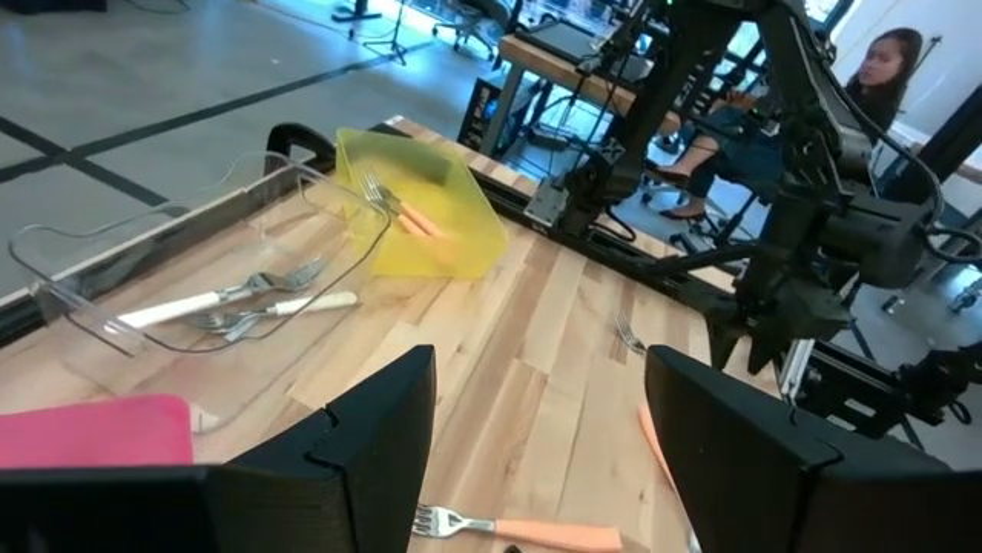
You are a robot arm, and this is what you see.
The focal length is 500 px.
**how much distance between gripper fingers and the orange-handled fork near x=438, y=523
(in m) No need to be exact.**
0.33m away.

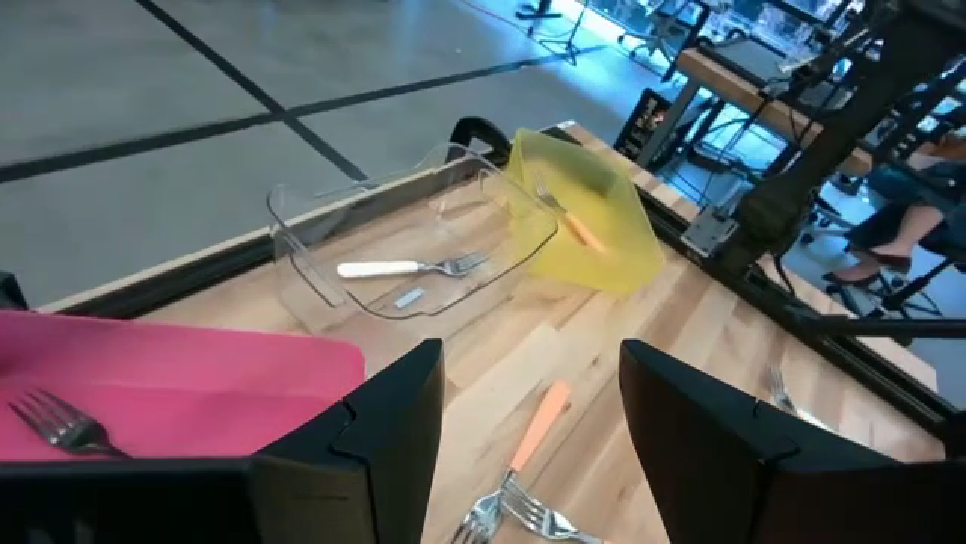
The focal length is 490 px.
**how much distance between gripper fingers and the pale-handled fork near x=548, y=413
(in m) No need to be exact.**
0.38m away.

